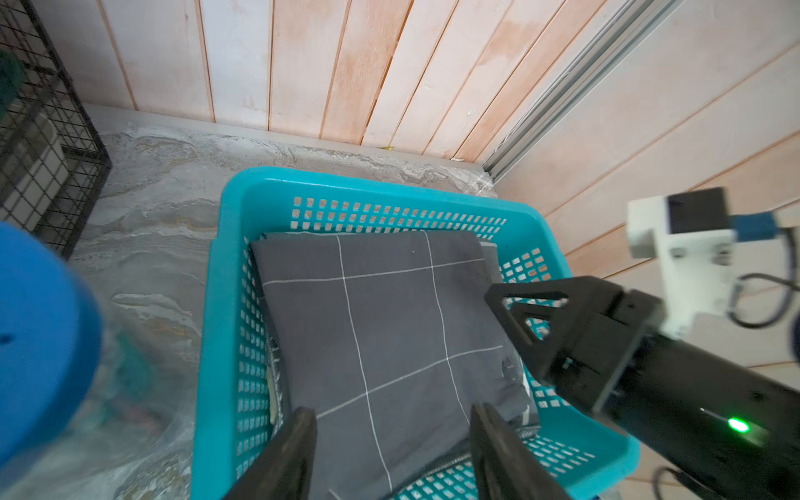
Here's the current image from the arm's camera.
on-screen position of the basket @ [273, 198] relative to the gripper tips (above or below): above
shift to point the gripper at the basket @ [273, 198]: left by 3.8 inches and up by 0.9 inches
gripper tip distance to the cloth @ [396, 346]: 5.2 inches
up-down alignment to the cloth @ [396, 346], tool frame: down by 3.0 inches
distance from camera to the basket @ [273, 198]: 8.9 inches
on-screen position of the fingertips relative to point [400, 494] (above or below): above
